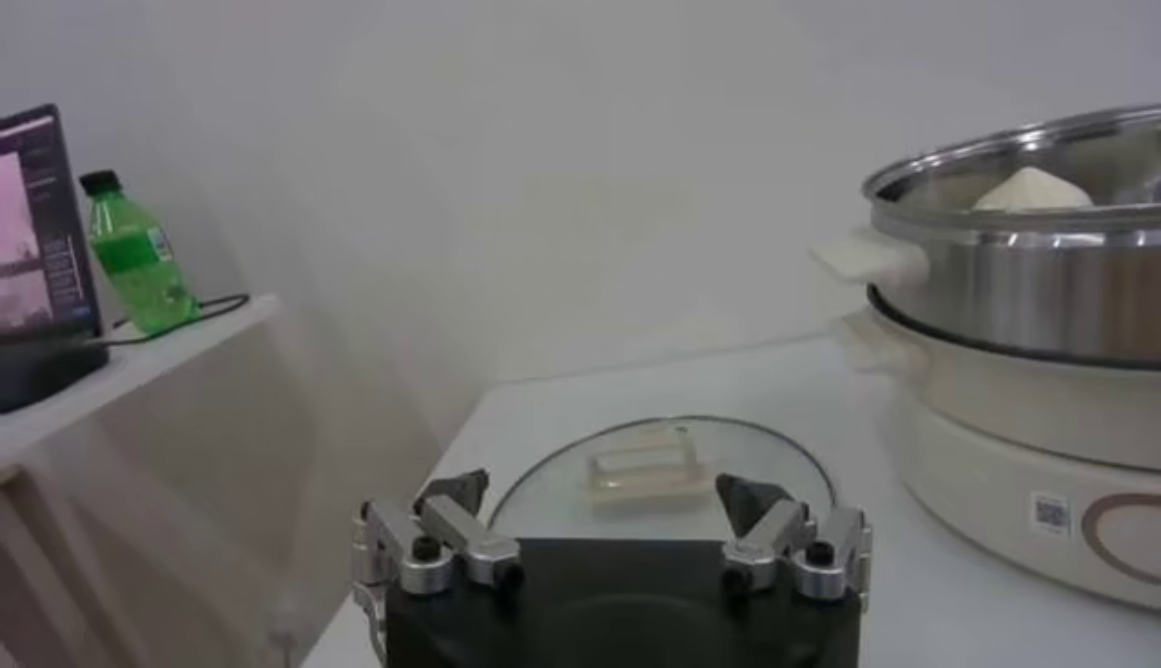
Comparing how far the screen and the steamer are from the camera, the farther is the screen.
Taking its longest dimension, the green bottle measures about 6 inches.
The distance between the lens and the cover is 21 inches.
